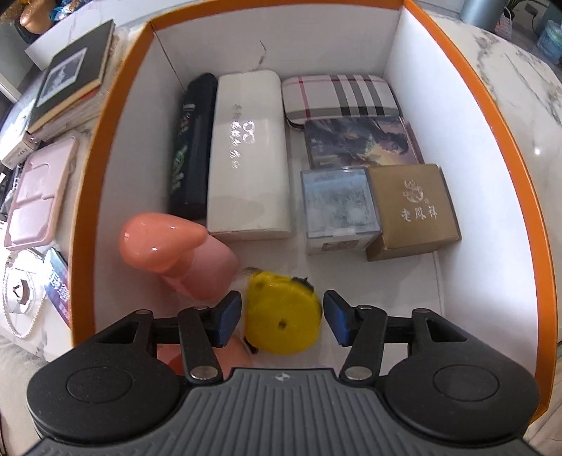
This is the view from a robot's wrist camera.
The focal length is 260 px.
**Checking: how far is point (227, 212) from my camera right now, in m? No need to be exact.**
About 0.17 m.

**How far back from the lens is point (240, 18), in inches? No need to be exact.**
Roughly 6 in from the viewpoint.

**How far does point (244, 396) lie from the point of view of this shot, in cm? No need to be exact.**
It's about 5 cm away.

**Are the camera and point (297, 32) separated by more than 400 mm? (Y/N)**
N

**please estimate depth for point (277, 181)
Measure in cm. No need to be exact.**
The camera is 18 cm from point (277, 181).

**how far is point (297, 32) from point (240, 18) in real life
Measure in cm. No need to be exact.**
They're about 5 cm apart.

